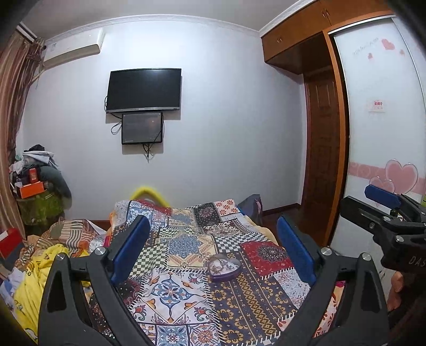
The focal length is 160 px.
Q: Depth reading at the small purple heart-shaped tin at <225, 269>? (in m)
A: about 0.42 metres
Q: I need to know if the patchwork bedspread at <186, 298> is closer than 0.1 metres to the camera. (Y/N)
A: N
Q: Checking: how far is the TV at <144, 91> from my camera right now? (in m)
A: about 1.30 metres
Q: Is the separation between point <189, 52> and the camera under 0.6 metres? (Y/N)
A: N
Q: How much distance separates the camera from point <241, 168>? (in m)
A: about 1.85 metres
Q: point <345, 124> further from lens than point <224, 170>
(Y/N)
A: N
Q: Give the 3D distance separating point <224, 170> and the small purple heart-shaped tin at <225, 269>. (in m)
A: about 1.39 metres
Q: If you stretched a string from the patchwork bedspread at <186, 298> straight to the TV at <144, 91>, how long would it be? (in m)
A: about 1.57 metres
